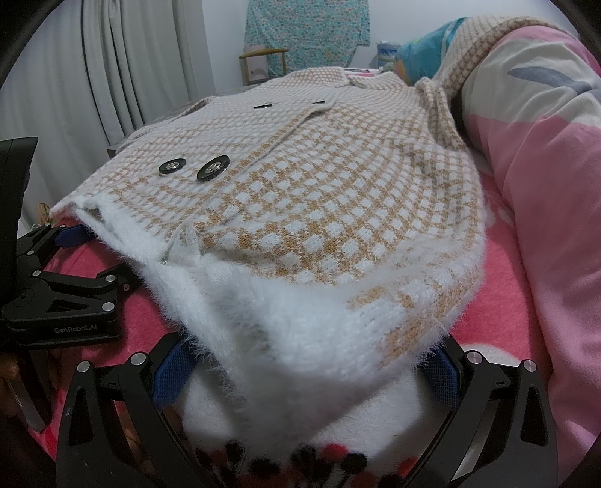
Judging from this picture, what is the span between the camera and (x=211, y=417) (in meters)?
0.065

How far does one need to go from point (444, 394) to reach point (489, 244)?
0.304 ft

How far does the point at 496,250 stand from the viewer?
10.1 centimetres

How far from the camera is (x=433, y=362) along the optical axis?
6.9 cm

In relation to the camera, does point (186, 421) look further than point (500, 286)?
No

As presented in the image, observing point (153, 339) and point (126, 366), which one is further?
point (153, 339)

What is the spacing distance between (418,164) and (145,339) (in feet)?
0.659

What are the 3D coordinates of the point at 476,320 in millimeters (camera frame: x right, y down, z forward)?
(77, 34, 80)

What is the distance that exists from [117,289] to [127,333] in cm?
2.6

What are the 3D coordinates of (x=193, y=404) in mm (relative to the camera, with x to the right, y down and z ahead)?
(-45, 63, 68)

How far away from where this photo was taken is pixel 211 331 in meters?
0.067

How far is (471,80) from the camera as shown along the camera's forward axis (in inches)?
5.54

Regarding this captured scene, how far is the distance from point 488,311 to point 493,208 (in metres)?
0.087

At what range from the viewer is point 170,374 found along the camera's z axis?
0.203ft

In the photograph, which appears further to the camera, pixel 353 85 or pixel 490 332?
pixel 353 85

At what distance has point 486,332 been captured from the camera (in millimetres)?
75

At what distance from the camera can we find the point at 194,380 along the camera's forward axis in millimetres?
75
